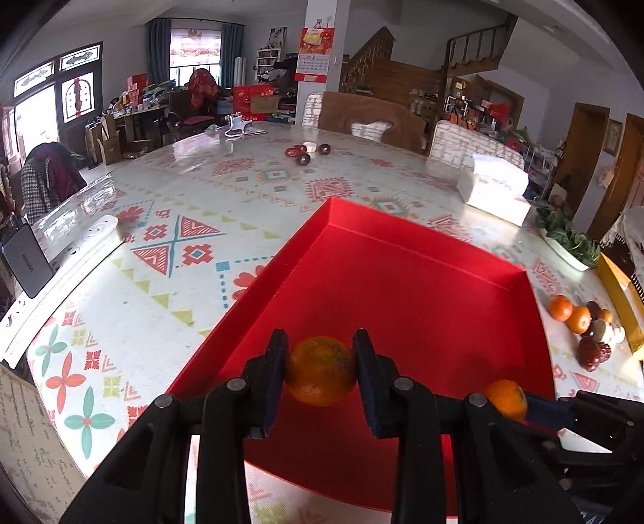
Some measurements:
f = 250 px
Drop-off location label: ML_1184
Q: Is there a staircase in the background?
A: Yes, there is.
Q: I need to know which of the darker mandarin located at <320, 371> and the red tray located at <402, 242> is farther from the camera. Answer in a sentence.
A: That's the red tray.
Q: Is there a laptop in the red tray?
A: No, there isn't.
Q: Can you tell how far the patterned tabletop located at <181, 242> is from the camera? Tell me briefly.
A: Somewhere near 22.7 cm.
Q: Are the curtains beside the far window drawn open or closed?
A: The curtains are drawn open.
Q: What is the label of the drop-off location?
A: ML_1184
